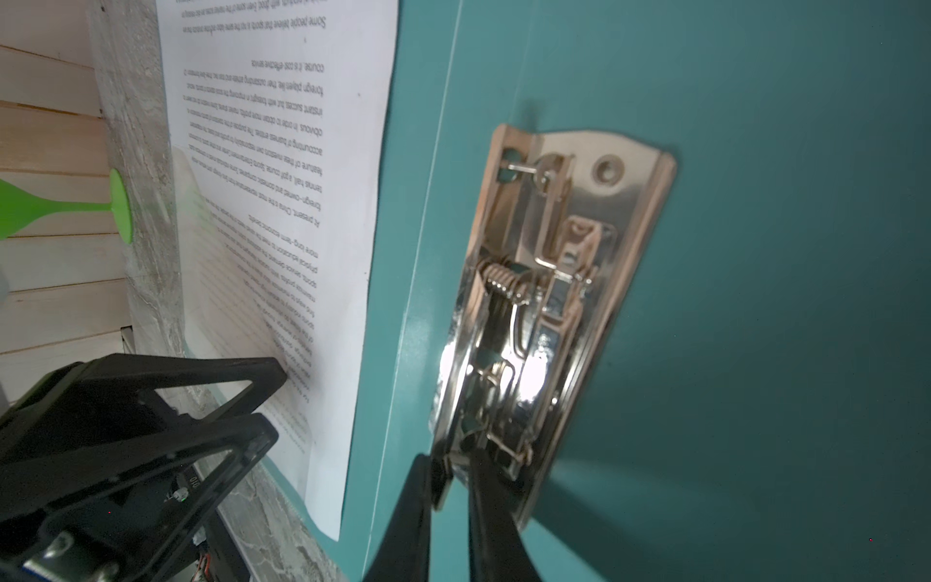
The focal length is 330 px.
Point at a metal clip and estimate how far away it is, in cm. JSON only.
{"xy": [573, 188], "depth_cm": 6.9}
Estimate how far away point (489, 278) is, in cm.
7.9
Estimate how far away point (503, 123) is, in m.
0.072
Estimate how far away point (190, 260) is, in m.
0.233
